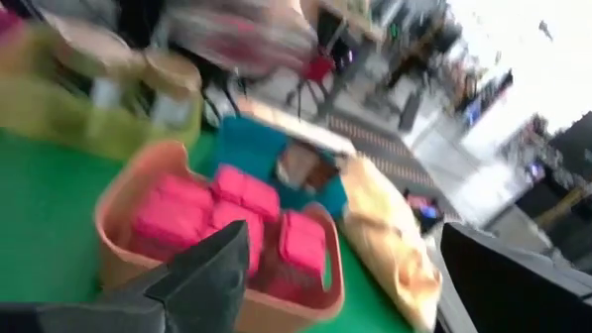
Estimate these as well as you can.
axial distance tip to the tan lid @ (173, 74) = 26 centimeters.
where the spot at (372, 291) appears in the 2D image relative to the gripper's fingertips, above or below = Below.
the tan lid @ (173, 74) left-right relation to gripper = Left.
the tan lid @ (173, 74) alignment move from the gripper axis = Left 17 centimeters / up 4 centimeters.
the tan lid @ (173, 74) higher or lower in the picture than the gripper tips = Higher.
